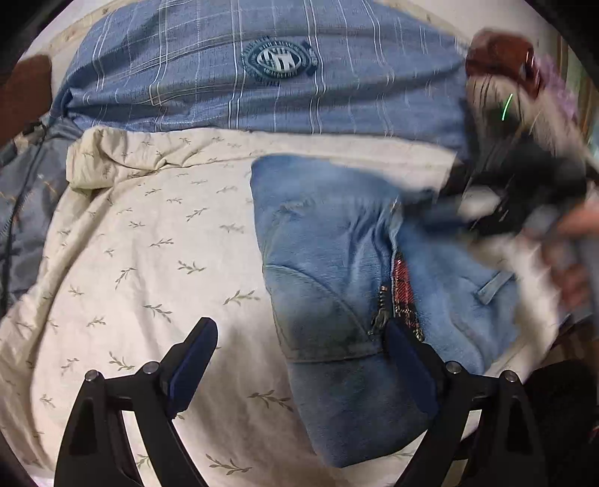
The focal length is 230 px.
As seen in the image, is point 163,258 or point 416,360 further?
point 163,258

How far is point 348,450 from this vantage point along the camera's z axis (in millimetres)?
80

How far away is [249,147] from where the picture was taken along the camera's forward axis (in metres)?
0.34

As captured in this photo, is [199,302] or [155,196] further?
[155,196]

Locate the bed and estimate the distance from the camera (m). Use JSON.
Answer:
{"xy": [122, 263], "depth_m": 0.170}

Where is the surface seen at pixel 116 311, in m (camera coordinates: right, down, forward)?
(-0.145, 0.044, 0.138)

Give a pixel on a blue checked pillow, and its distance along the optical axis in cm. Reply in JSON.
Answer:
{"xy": [231, 86], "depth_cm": 31.6}

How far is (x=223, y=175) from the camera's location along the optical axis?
0.29 meters

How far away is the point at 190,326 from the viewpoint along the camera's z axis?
14.3 cm

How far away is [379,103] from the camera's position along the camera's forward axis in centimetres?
39.5

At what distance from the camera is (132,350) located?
0.402 feet

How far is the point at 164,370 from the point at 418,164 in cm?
44.7

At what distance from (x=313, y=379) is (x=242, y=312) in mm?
71

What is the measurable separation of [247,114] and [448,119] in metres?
0.50

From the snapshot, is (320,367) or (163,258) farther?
(163,258)

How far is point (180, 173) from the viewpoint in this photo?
29.3 cm

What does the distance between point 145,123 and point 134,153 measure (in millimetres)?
99

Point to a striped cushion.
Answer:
(482, 97)

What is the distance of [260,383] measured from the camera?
0.12 m

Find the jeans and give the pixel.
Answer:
(337, 263)

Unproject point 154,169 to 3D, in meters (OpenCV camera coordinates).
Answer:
(-0.228, -0.138, 0.292)
